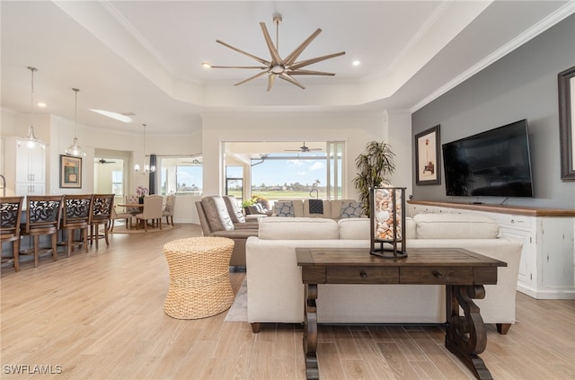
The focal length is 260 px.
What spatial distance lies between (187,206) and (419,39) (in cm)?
759

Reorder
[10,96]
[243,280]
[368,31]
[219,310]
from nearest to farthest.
[219,310] → [243,280] → [368,31] → [10,96]

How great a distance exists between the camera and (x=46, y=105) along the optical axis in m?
5.57

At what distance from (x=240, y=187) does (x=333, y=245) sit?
10.1m

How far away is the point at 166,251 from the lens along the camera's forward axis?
7.31 feet

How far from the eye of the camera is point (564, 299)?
2.50 metres

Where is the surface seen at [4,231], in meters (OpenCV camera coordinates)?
(-3.63, 0.53, 3.30)

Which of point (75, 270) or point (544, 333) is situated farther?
point (75, 270)

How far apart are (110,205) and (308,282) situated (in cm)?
506

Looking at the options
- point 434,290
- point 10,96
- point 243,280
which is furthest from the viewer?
point 10,96

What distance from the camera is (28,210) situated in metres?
3.51

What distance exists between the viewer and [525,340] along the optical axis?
1.84 meters

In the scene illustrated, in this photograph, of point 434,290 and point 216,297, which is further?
point 216,297

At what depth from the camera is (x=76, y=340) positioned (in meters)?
1.86

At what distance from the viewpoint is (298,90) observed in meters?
5.39

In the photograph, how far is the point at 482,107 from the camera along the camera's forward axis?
3.68 meters

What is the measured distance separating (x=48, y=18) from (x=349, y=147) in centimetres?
519

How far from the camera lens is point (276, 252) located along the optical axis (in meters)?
1.88

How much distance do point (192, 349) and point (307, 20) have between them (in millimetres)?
3802

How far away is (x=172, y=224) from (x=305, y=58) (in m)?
6.19

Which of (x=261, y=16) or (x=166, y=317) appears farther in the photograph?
(x=261, y=16)

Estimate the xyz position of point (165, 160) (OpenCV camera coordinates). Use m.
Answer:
(-4.26, -1.04, 8.99)

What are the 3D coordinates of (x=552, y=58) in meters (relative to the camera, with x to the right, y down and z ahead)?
(2.78, -1.38, 2.70)
